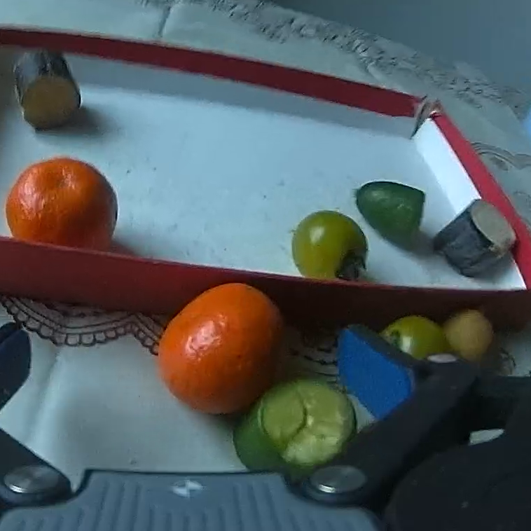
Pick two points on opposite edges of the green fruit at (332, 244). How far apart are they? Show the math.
Real size ≈ 3.3 cm
Edges: (292, 243), (367, 245)
Size in the image = √((367 - 292)² + (245 - 243)²) = 75 px
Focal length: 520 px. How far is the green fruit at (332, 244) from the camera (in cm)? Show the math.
Depth = focal length · real size / size in the image = 520 · 3.3 / 75 = 22.9 cm
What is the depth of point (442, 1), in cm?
98.6
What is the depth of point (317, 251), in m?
0.216
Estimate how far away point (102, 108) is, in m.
0.307
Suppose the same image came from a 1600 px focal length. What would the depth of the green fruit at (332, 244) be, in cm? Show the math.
Depth = focal length · real size / size in the image = 1600 · 3.3 / 75 = 70.4 cm
